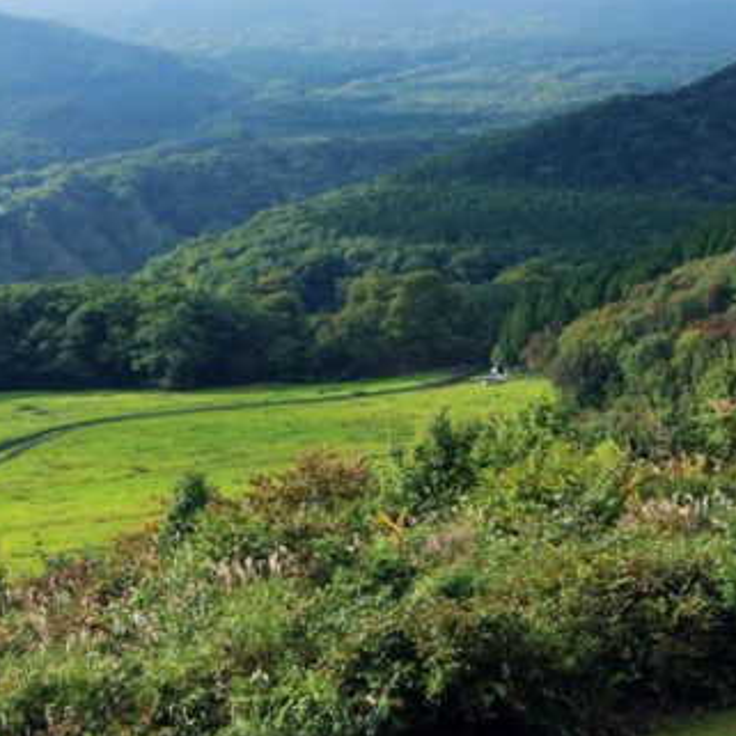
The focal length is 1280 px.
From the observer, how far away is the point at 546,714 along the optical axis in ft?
49.5

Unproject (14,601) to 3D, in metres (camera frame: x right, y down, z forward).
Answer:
(-5.37, 3.55, 18.99)

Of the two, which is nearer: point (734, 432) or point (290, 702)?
point (290, 702)

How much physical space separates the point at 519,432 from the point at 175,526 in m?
9.95

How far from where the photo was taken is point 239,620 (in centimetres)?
1553

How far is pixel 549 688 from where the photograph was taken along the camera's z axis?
1511cm

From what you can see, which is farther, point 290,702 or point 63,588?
point 63,588

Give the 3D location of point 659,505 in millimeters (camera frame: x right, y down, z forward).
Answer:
(4362, 2083, 19345)

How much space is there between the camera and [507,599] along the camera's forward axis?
15.8 meters

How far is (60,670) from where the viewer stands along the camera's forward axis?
14040mm

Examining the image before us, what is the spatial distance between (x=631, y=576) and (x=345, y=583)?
12.1ft

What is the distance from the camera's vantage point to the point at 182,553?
20269 millimetres

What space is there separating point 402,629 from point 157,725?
3.10m

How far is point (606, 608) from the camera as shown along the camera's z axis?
626 inches

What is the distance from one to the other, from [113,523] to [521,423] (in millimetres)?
38795

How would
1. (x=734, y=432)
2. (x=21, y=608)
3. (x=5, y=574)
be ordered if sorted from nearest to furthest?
(x=21, y=608), (x=5, y=574), (x=734, y=432)

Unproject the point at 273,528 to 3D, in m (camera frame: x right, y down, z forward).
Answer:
(-1.54, 2.64, 20.85)

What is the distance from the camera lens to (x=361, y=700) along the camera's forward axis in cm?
1422

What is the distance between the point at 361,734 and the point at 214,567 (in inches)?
186

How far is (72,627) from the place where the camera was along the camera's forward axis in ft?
53.6

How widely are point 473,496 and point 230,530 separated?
458 cm

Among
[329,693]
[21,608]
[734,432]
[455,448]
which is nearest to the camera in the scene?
[329,693]
